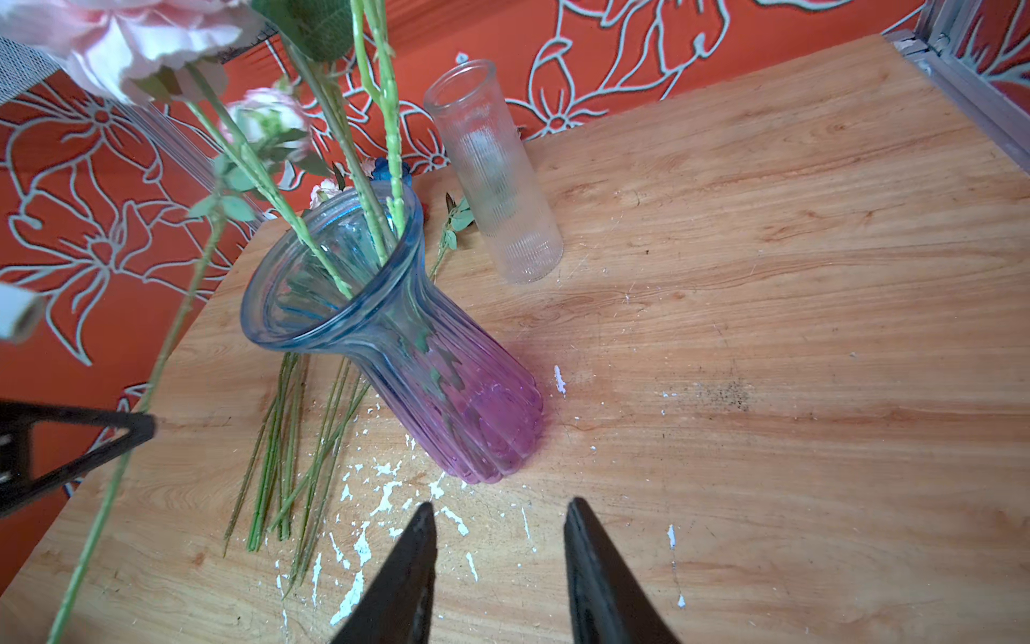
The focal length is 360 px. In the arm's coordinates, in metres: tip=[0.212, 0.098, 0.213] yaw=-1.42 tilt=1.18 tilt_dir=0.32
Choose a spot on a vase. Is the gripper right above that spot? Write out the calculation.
Vase: at (456, 387)
Spot straight below the gripper: (618, 580)
Error right in the picture ≈ -0.064 m
Error up in the picture ≈ 0.089 m
Picture right, in the arm's axes = (cos(yaw), sin(yaw)) = (cos(-1.42), sin(-1.42)) = (0.150, -0.989)
Picture up, in the arm's axes = (-sin(yaw), cos(yaw)) = (0.989, 0.150)
Move = error right × picture right + error up × picture up = -0.064 × (0.150, -0.989) + 0.089 × (0.989, 0.150) = (0.078, 0.077) m
Goal = tip + move = (0.212, 0.098) + (0.078, 0.077) = (0.290, 0.175) m
Length of the move = √(0.078² + 0.077²) = 0.110 m
Lined up (within 0.02 m)? 0.110 ≥ 0.02, so no
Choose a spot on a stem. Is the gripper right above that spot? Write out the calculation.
Stem: at (244, 157)
Spot straight below the gripper: (618, 580)
Error right in the picture ≈ -0.103 m
Error up in the picture ≈ 0.140 m
Picture right, in the arm's axes = (cos(yaw), sin(yaw)) = (cos(-1.42), sin(-1.42)) = (0.150, -0.989)
Picture up, in the arm's axes = (-sin(yaw), cos(yaw)) = (0.989, 0.150)
Move = error right × picture right + error up × picture up = -0.103 × (0.150, -0.989) + 0.140 × (0.989, 0.150) = (0.123, 0.123) m
Goal = tip + move = (0.212, 0.098) + (0.123, 0.123) = (0.335, 0.221) m
Length of the move = √(0.123² + 0.123²) = 0.174 m
Lined up (within 0.02 m)? 0.174 ≥ 0.02, so no
